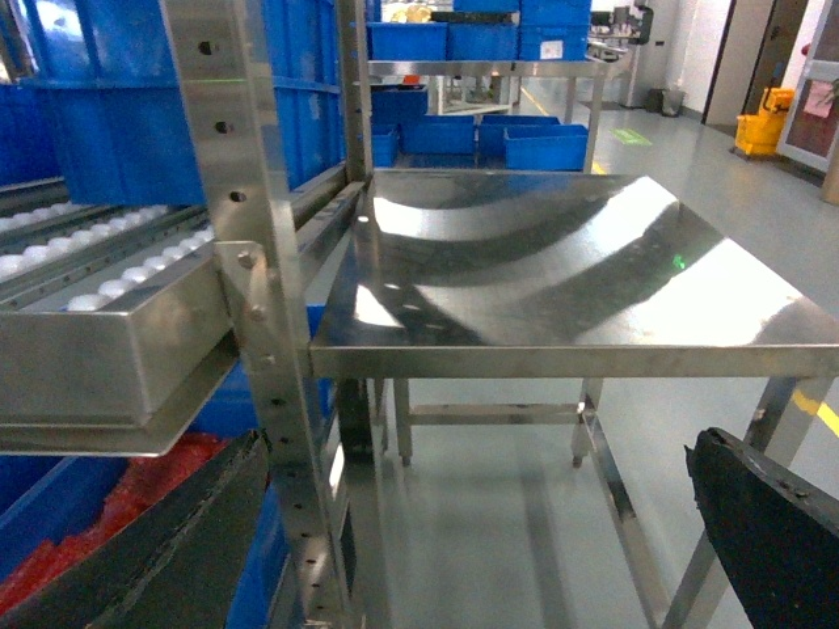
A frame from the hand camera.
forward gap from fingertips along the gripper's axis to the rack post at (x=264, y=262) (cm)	29.4
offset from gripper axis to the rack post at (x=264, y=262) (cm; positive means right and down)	-13.9, 8.9
